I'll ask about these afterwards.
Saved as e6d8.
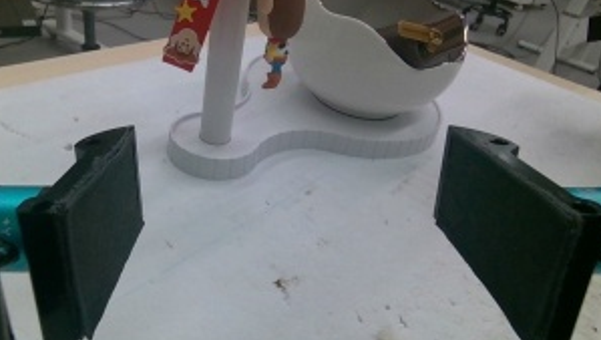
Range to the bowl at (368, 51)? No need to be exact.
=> about 280mm
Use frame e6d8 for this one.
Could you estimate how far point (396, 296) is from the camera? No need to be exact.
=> about 221mm
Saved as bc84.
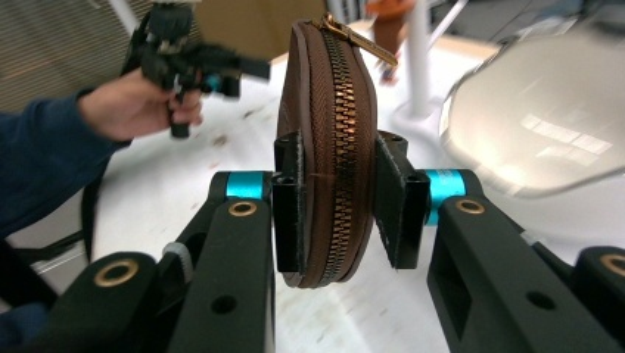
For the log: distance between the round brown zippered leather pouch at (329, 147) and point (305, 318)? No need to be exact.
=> about 155mm
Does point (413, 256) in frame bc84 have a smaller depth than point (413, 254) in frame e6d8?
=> yes
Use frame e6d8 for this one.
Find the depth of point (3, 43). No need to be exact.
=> about 1704mm
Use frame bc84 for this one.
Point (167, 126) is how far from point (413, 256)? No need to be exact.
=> about 373mm
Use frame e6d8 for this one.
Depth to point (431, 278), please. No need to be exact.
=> about 237mm
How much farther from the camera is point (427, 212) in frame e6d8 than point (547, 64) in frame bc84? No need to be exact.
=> 75mm
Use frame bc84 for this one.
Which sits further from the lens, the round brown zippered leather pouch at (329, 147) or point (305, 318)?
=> point (305, 318)
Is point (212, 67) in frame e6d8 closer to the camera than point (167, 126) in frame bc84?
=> yes
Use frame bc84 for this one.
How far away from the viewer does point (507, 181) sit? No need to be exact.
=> about 165mm
